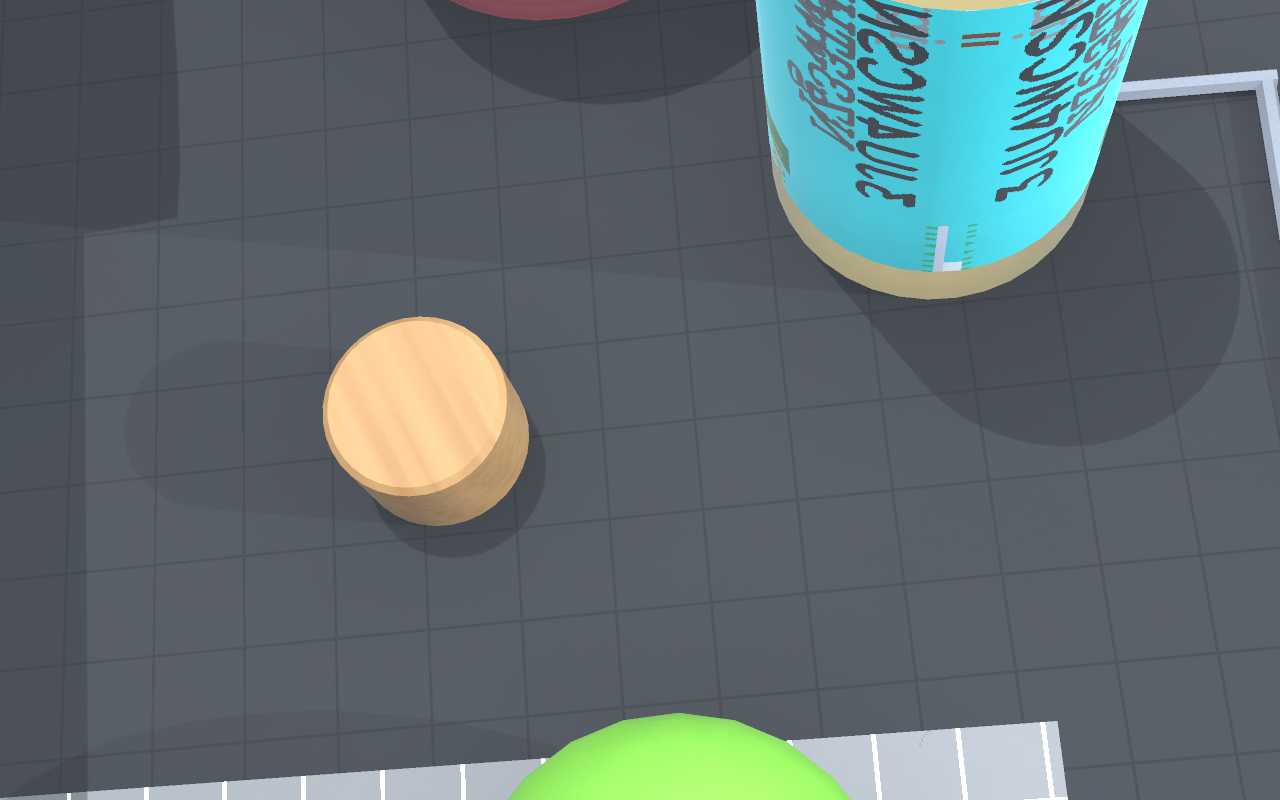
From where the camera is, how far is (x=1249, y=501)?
0.327 metres

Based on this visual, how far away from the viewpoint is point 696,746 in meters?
0.271

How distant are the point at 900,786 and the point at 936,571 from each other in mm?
41

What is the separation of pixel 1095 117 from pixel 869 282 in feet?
0.215

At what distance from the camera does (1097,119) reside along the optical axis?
0.972 feet

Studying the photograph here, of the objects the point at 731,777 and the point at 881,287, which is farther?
the point at 881,287

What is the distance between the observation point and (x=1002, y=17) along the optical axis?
0.241 meters

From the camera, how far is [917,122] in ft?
0.897

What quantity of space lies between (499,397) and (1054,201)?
10.8 centimetres

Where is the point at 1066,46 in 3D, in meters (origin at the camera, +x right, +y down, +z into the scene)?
(0.063, -0.052, 0.255)

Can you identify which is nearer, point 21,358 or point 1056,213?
point 1056,213

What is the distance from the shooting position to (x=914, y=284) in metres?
0.339

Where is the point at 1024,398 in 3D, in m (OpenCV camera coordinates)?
(0.075, 0.000, 0.338)

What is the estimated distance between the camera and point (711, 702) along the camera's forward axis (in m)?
0.327

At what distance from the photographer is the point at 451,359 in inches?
12.81

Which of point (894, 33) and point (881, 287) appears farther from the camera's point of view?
point (881, 287)

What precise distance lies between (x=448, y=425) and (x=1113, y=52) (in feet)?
0.441
